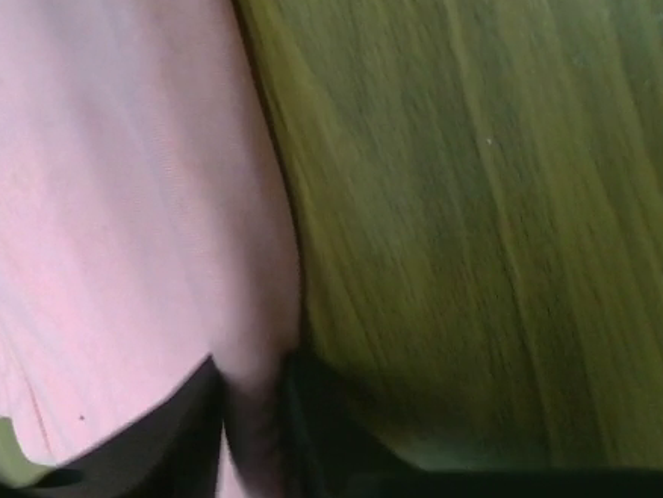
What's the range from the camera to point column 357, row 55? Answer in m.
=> It's about 0.111 m away.
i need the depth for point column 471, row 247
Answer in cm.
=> Depth: 10.9 cm.
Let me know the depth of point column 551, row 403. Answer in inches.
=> It's 4.3 in away.
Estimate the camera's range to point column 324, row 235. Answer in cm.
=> Roughly 12.9 cm.
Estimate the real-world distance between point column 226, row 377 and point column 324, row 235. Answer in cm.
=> About 3.7 cm apart.
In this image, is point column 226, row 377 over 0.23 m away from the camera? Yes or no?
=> no
